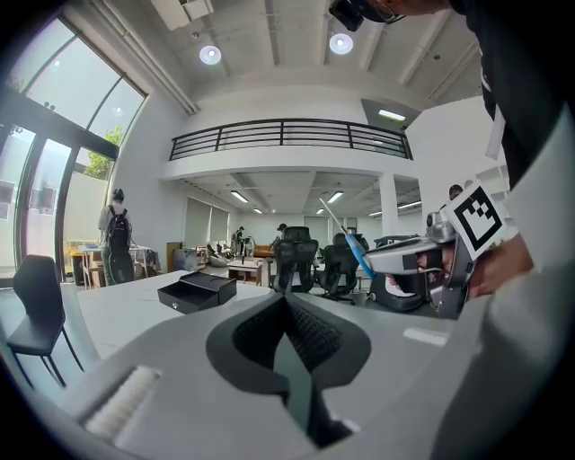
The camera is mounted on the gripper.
Query: Is the spot at (199, 163) more distant from the camera than 130 centimetres? True or false?
Result: true
Query: whether the spot at (366, 178) is farther from the viewer than the spot at (392, 200)
True or false?
Result: true
Query: From the camera, how far is the spot at (340, 113), in cm? A rough figure will do. Don't use digits.
Result: two hundred sixty-one centimetres
Query: Report the depth value at the spot at (361, 279). (Unit: cm) A rough figure will do. Don't use digits.
Result: two hundred sixty-two centimetres
Query: How do the spot at (228, 163) and the spot at (388, 128) compare, which is closer to the camera?
Result: the spot at (228, 163)
